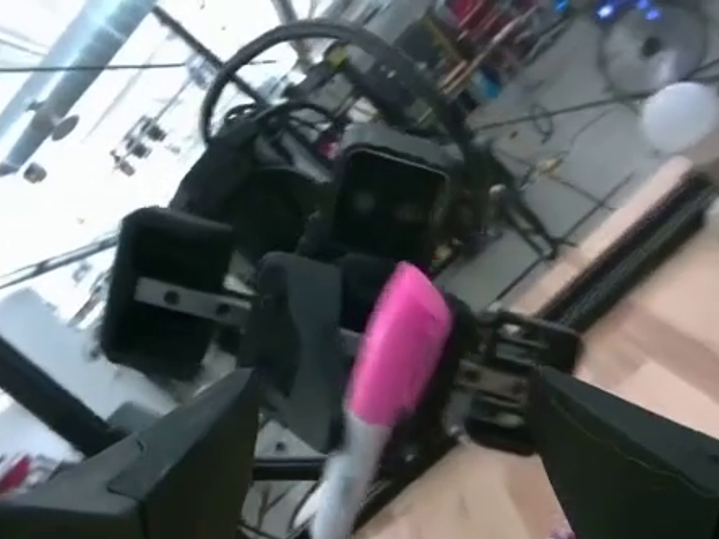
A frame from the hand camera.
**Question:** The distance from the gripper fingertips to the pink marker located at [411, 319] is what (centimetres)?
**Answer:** 1.5cm

